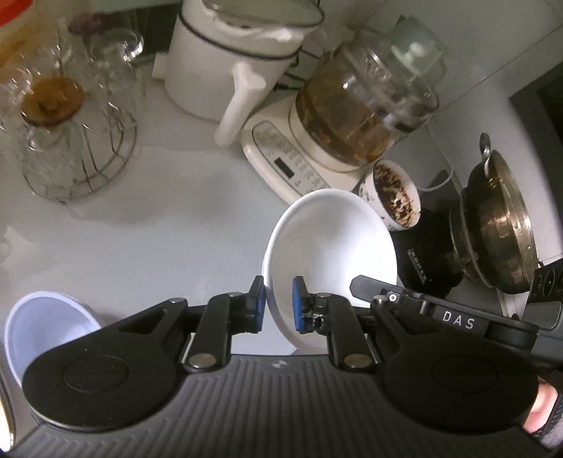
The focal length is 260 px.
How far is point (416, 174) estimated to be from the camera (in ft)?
1.839

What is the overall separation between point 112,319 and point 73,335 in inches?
2.06

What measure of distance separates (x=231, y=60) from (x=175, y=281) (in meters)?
0.246

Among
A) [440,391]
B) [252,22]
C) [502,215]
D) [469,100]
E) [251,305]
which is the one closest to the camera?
[440,391]

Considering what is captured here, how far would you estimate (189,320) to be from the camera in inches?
3.47

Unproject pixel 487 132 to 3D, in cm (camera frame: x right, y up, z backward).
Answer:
(61.9, 26.5, -57.7)

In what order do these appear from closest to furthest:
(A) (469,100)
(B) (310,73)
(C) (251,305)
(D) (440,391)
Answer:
(D) (440,391)
(C) (251,305)
(B) (310,73)
(A) (469,100)

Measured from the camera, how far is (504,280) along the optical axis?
1.245ft

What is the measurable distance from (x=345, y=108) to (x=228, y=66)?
0.470ft

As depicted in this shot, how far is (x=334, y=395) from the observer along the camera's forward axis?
0.048m

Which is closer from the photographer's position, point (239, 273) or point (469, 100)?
point (239, 273)

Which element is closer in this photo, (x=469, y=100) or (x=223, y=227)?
(x=223, y=227)

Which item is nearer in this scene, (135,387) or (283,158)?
(135,387)

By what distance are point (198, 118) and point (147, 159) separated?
9.9cm

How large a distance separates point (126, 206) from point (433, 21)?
90.4 cm

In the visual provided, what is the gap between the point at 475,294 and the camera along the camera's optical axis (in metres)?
0.565

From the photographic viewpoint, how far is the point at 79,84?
146 millimetres

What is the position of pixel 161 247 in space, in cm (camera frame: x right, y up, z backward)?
(-13.0, -2.8, -26.7)

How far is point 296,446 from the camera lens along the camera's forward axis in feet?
0.113

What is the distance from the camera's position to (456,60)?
0.543 metres

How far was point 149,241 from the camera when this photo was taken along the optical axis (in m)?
0.262

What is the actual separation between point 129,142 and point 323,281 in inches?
10.89

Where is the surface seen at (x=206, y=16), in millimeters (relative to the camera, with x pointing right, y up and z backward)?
(-76, 208, -201)
